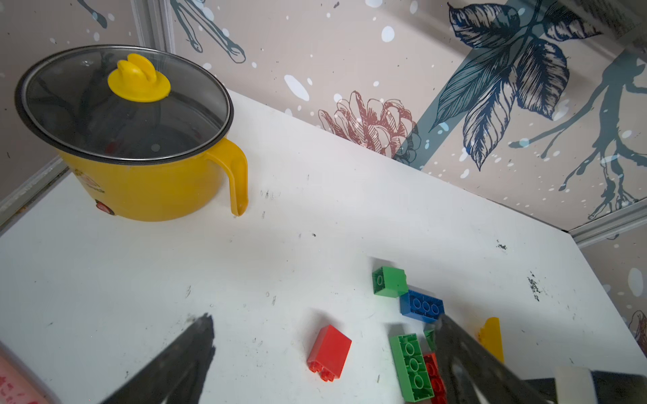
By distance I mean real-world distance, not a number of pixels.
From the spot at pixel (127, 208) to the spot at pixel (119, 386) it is 0.16m.
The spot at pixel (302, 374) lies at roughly 0.26m from the camera.
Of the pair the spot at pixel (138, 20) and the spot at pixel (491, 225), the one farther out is the spot at pixel (491, 225).
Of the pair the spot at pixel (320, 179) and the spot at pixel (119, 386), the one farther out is the spot at pixel (320, 179).
